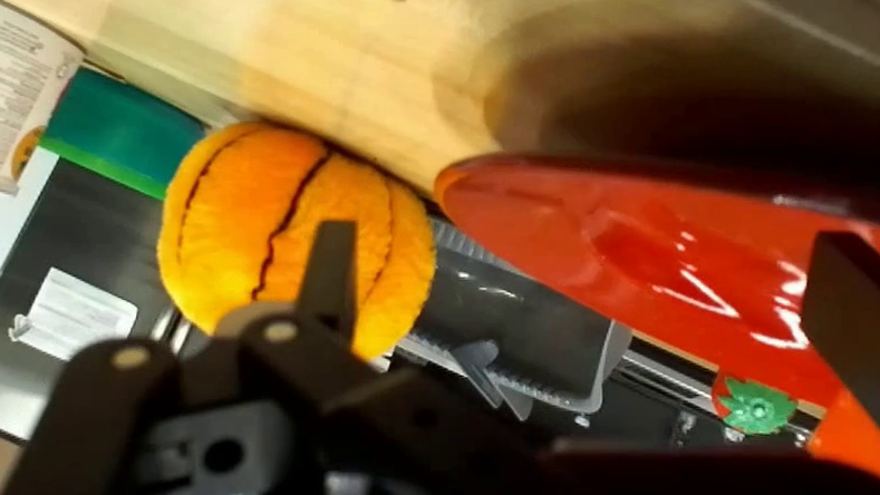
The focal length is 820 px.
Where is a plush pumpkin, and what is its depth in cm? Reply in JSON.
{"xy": [264, 182], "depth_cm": 35.6}
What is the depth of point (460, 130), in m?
0.26
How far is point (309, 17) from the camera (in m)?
0.21
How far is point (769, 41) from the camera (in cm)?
12.6
